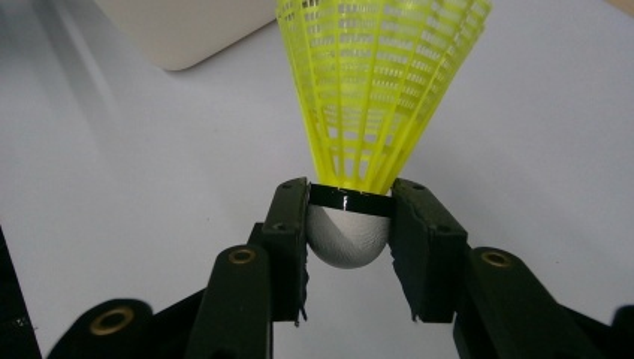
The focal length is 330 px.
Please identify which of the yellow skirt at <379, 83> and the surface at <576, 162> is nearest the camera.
Between the surface at <576, 162> and the yellow skirt at <379, 83>, the nearer to the camera turns out to be the yellow skirt at <379, 83>.

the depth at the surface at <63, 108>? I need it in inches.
Looking through the camera, the surface at <63, 108> is about 11.2 inches away.

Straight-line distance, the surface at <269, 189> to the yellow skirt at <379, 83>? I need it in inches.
The real-world distance between the surface at <269, 189> and the yellow skirt at <379, 83> is approximately 7.0 inches.

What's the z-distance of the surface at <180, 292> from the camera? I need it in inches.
Relative to the camera, the surface at <180, 292> sits at a depth of 8.5 inches.

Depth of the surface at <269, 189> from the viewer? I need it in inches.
From the viewpoint of this photo, the surface at <269, 189> is 9.4 inches away.

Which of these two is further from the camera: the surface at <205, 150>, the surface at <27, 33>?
Of the surface at <205, 150> and the surface at <27, 33>, the one with the larger depth is the surface at <27, 33>.

